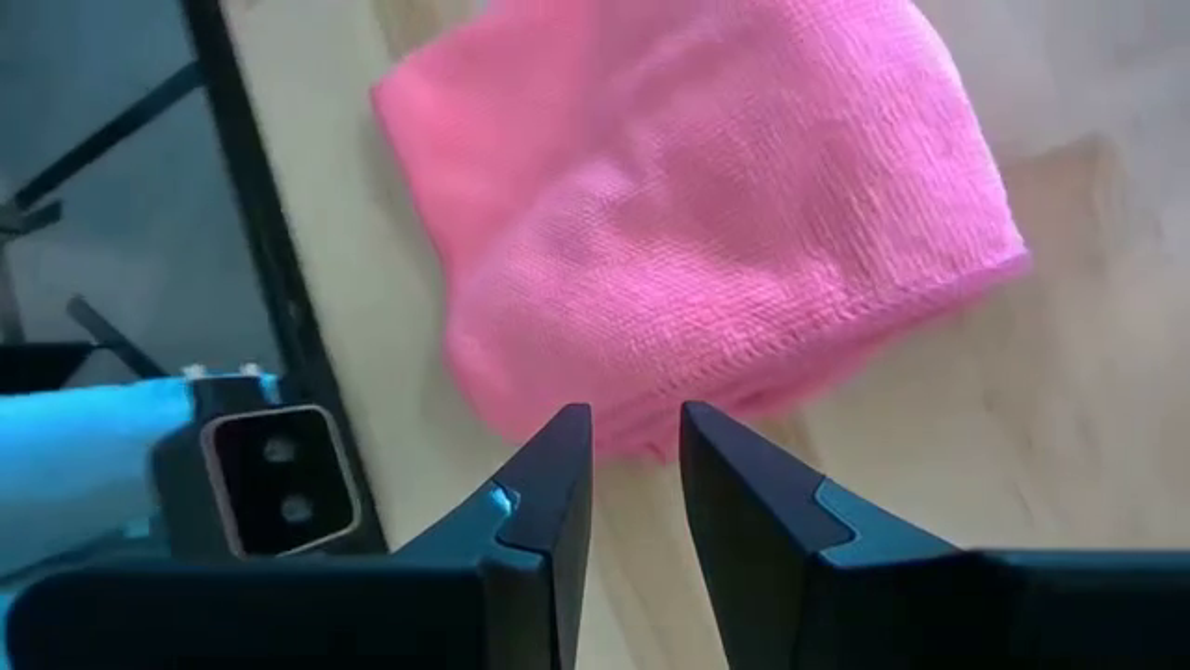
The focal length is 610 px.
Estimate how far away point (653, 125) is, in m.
0.152
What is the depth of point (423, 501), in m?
0.203
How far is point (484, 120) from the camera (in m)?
0.191
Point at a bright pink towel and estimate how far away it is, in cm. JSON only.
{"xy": [707, 222], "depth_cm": 14.2}
